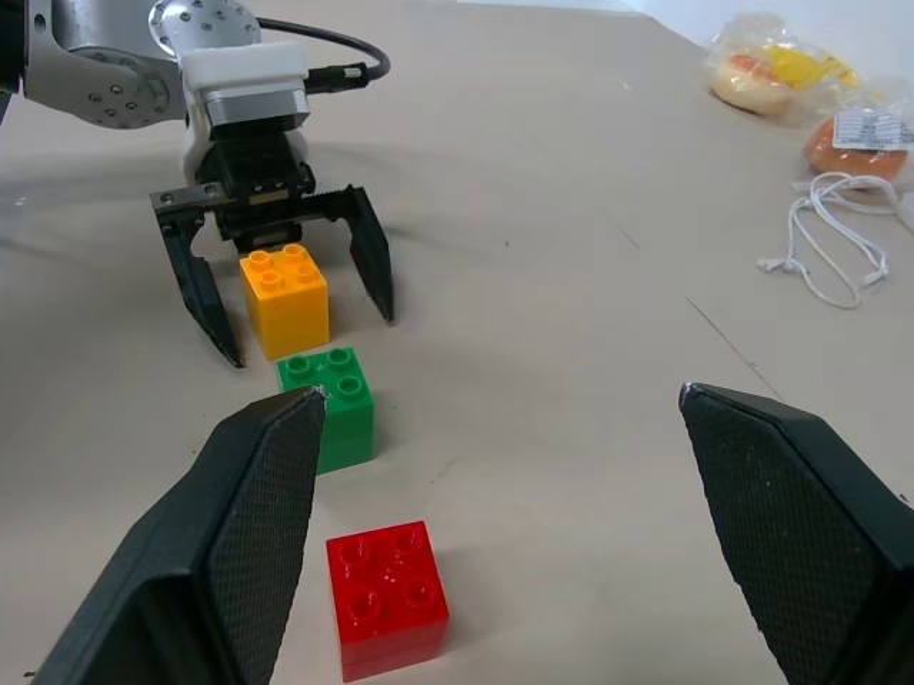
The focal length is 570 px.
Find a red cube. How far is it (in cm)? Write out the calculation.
Position in the image: (384, 598)
Edge pixels: (334, 611), (443, 588)
Apparent size = sqrt((443 - 334)**2 + (611 - 588)**2) = 111 px
Physical size ~ 3.2 cm
Depth = focal length * physical size / apparent size = 570 * 3.2 / 111 = 16.4 cm
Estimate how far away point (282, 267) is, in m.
0.25
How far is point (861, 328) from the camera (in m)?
0.34
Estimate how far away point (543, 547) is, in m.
0.21
